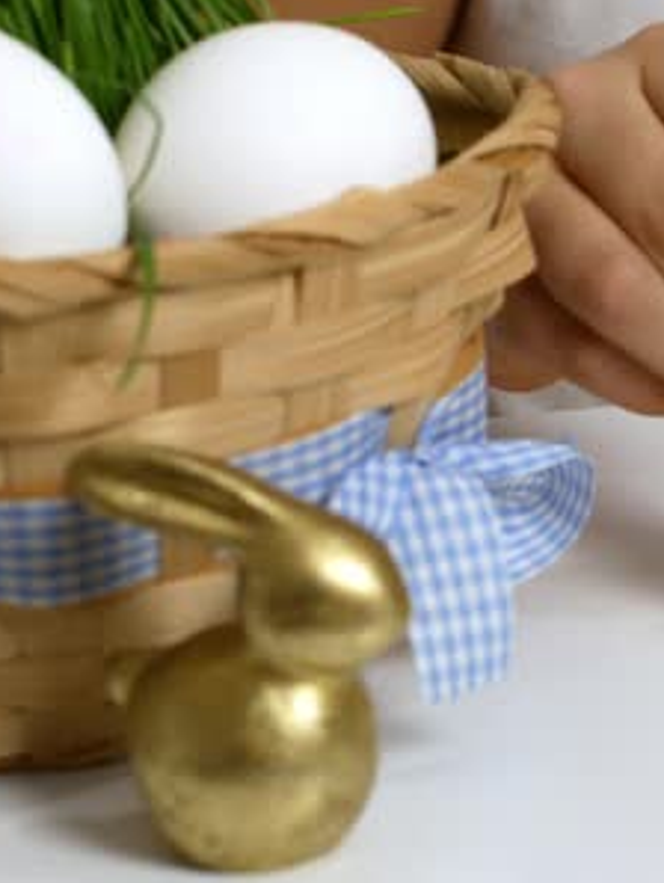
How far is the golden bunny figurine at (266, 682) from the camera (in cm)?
53.0
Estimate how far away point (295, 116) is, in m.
0.566
